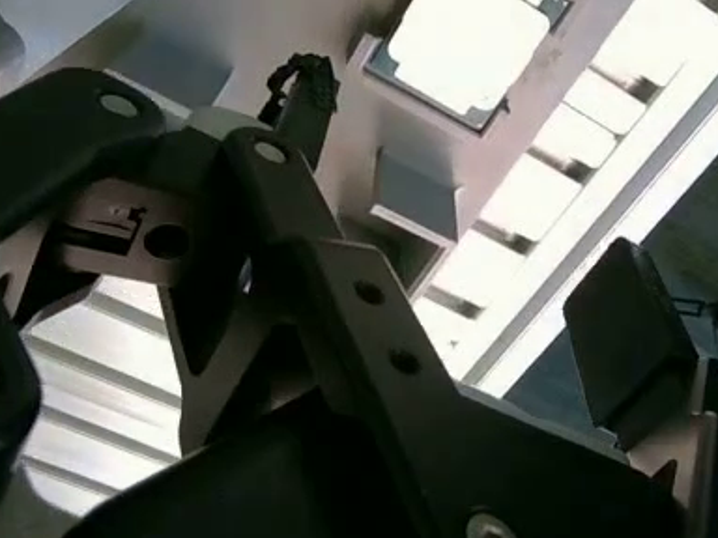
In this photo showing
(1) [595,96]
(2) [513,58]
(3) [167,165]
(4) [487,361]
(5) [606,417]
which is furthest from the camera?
(4) [487,361]

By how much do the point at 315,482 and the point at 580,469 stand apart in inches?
1.30

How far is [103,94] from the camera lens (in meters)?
0.107

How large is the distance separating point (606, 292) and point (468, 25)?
0.396 ft

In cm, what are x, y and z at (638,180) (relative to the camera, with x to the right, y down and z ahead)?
(11.1, -3.5, 28.4)

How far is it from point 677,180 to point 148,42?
0.204 metres

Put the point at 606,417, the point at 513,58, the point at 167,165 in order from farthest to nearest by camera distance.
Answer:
the point at 513,58
the point at 606,417
the point at 167,165

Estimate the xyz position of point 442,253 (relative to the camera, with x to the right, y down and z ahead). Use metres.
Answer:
(0.029, -0.006, 0.256)

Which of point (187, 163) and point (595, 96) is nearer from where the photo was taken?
point (187, 163)

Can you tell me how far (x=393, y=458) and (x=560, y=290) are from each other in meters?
0.259

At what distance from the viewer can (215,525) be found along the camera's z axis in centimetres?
6.6

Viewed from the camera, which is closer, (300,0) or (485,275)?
(300,0)

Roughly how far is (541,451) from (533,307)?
244mm

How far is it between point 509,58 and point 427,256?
0.241 feet

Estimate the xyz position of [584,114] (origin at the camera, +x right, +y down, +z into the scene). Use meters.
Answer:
(0.085, -0.058, 0.271)

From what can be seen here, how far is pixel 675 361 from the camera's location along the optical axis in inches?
4.85

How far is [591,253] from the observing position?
305 mm

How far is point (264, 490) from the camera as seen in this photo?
70 mm

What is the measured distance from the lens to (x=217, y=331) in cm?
10.9

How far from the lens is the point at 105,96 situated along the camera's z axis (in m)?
0.106

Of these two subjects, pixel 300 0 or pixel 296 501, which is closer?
pixel 296 501

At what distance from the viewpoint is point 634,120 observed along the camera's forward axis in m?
0.270

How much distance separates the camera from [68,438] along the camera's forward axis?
1.269ft
